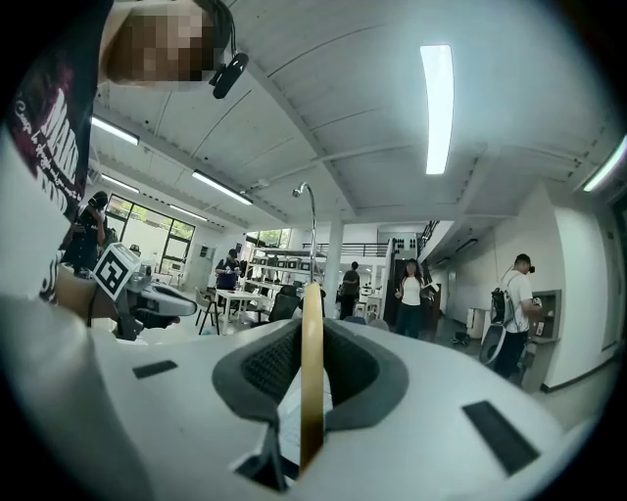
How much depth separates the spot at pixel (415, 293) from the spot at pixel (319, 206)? around 4 feet
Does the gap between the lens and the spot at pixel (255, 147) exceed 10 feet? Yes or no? no
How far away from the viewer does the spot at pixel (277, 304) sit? around 8 feet
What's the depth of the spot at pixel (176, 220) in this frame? around 14 feet
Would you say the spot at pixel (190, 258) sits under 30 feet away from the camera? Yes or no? yes
